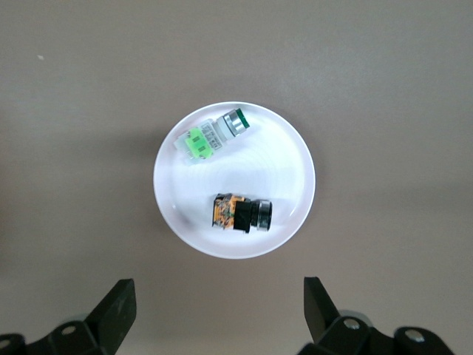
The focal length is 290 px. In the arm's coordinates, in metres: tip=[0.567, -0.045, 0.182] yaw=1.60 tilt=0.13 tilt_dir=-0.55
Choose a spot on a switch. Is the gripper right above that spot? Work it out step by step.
Switch: pixel (243, 213)
Where the gripper would land: (237, 195)
Offset right in the image ~ 0.007 m
Offset up in the image ~ -0.016 m
Image right, in the arm's axes = (cos(yaw), sin(yaw)) = (cos(1.60), sin(1.60)) = (-0.029, 1.000)
Image up, in the arm's axes = (-sin(yaw), cos(yaw)) = (-1.000, -0.029)
Move = offset right * image right + offset up * image up = 0.007 * (-0.029, 1.000) + (-0.016) * (-1.000, -0.029) = (0.016, 0.007) m
Goal = tip + move = (0.567, -0.045) + (0.016, 0.007) = (0.583, -0.038) m
Length of the move = sqrt(0.016**2 + 0.007**2) = 0.017 m
Lined up (within 0.02 m)? 0.017 < 0.02, so yes
